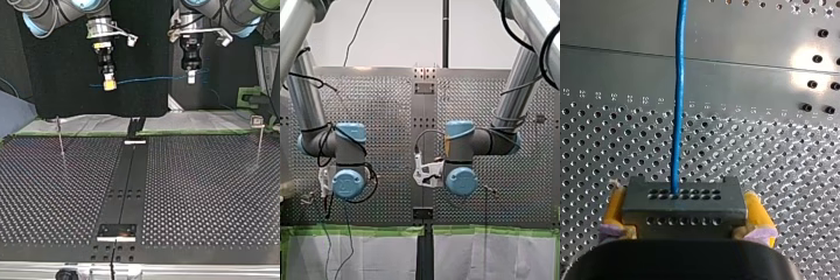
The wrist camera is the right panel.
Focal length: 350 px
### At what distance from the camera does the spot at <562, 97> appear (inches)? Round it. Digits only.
17

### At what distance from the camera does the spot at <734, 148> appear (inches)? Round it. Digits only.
19

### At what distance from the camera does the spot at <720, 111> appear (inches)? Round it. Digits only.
18

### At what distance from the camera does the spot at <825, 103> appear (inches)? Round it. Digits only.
18

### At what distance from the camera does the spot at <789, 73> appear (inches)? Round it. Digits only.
18

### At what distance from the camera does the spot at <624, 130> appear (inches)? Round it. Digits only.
18

